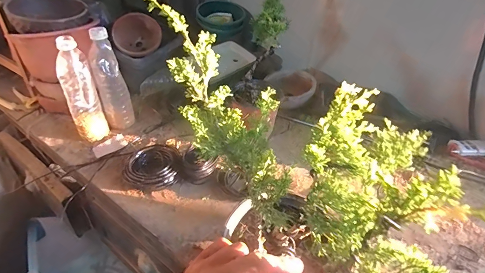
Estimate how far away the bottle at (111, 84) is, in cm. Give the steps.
Edge pixels: (92, 27), (124, 129)
Real span: about 22.1 cm
Apparent span = sqrt((124 - 92)^2 + (129 - 27)^2) = 107 px
Focal length: about 320 px
Distance from the camera = focal length * real span / apparent span = 320 * 22.1 / 107 = 66.1 cm
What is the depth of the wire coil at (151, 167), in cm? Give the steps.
Edge pixels: (123, 168), (180, 168)
Real span: about 10.7 cm
Apparent span = 180 - 123 = 57 px
Distance from the camera = focal length * real span / apparent span = 320 * 10.7 / 57 = 60.1 cm
